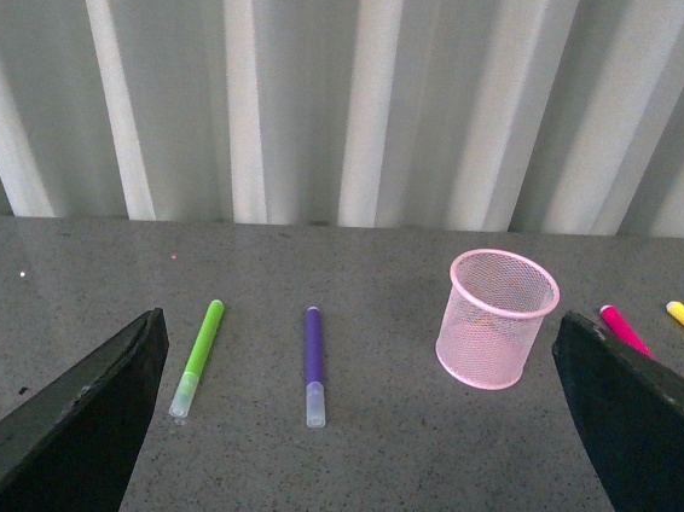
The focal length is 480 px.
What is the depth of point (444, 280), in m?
0.572
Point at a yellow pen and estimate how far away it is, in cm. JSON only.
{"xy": [679, 312], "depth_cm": 52.7}
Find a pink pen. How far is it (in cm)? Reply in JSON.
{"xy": [612, 318], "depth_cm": 51.4}
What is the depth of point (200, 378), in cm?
42.9
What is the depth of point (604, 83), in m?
0.577
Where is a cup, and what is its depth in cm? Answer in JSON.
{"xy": [502, 295], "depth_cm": 46.3}
